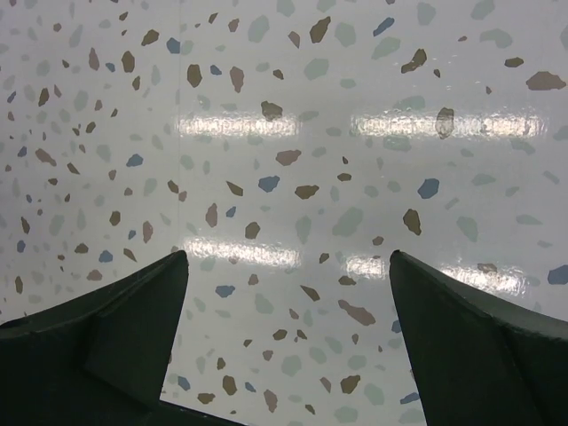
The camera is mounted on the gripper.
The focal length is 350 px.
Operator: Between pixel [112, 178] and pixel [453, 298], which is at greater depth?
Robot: The more distant is pixel [112, 178].
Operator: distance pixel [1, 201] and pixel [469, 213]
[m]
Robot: Around 0.471 m.
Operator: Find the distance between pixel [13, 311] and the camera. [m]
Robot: 0.400 m or so.
